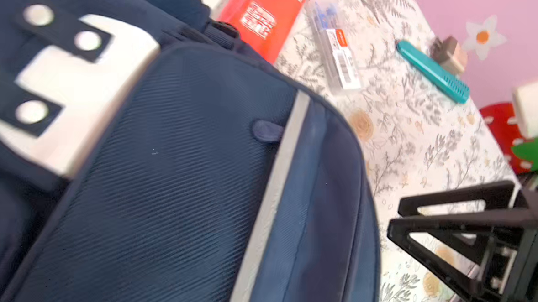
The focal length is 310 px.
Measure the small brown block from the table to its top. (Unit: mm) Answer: 27
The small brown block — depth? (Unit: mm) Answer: 464
